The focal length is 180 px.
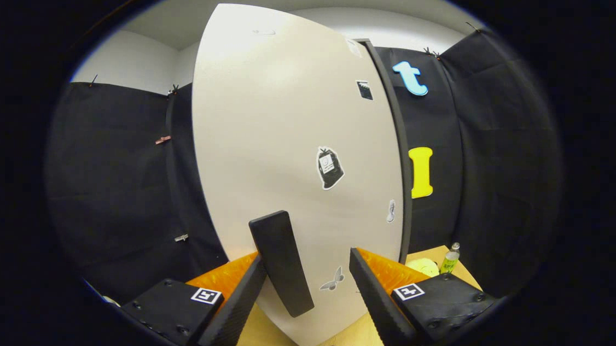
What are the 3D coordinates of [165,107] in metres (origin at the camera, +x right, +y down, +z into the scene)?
(-1.008, -0.545, 0.886)

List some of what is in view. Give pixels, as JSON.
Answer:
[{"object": "cabinet door", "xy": [291, 153]}]

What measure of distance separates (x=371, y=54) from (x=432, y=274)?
0.85 m

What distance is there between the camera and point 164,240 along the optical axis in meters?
0.73

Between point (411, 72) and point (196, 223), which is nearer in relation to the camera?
point (411, 72)

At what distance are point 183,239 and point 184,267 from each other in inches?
8.99

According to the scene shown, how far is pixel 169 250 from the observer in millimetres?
738

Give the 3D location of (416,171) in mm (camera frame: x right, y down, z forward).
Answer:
(560, -13, 812)

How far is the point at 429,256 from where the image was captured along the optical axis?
24.58 inches

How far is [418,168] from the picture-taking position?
0.81 m

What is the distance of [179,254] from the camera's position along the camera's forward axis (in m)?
0.78

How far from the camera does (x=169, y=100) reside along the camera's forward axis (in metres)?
0.89

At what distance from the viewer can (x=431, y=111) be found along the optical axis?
0.76 m

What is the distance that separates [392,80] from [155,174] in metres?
1.48

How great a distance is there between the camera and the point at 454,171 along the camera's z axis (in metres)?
0.77

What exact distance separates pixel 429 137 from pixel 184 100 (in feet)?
4.93

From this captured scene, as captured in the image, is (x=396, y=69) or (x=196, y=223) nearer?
(x=396, y=69)

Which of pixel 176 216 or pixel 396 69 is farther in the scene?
pixel 176 216
